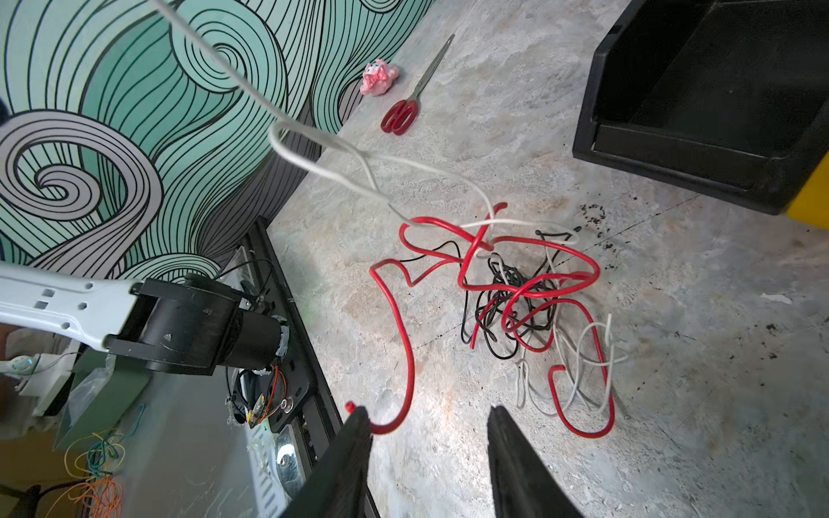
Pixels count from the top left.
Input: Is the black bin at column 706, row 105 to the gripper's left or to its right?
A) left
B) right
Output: B) right
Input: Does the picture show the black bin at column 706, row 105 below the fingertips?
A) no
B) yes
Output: A) no
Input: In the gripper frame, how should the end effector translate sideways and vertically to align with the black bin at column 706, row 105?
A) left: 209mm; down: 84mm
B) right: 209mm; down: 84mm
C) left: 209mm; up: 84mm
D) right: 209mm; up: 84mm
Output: D) right: 209mm; up: 84mm
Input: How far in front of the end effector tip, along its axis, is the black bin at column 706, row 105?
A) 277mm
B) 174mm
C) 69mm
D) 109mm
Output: B) 174mm
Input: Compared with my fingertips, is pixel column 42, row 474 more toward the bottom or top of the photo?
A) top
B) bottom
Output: B) bottom
